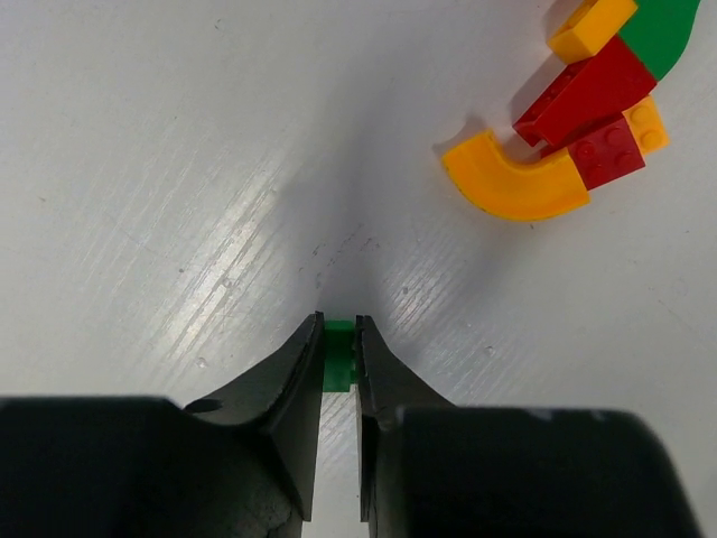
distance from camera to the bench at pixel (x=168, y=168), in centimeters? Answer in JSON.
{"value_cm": 13.5}
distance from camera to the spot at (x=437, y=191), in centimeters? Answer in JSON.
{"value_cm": 13.9}
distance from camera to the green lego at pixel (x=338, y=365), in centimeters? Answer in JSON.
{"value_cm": 14.4}
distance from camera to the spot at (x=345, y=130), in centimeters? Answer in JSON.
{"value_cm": 13.3}
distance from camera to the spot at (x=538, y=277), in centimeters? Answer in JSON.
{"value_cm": 14.9}
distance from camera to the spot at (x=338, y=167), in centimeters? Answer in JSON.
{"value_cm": 13.6}
